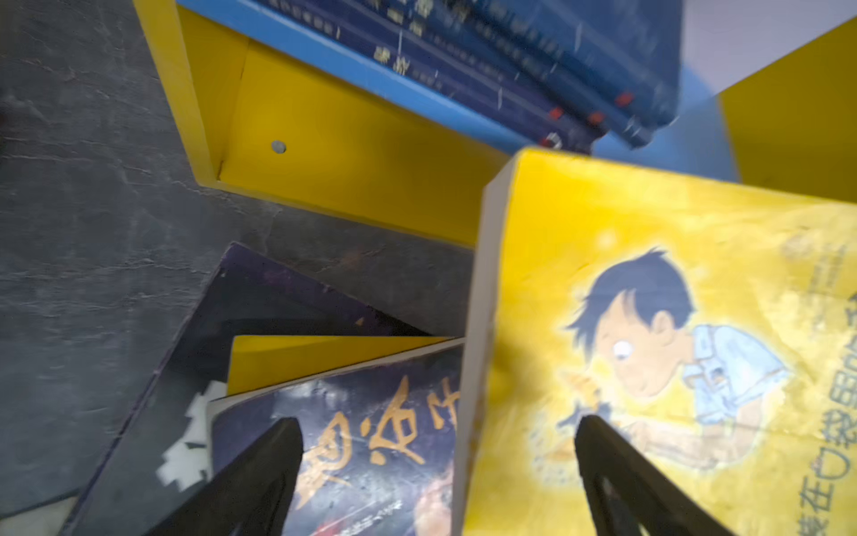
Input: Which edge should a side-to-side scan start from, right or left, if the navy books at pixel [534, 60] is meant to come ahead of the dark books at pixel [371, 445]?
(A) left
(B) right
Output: B
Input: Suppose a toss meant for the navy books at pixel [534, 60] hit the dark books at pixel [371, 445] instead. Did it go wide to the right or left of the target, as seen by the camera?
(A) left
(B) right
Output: A
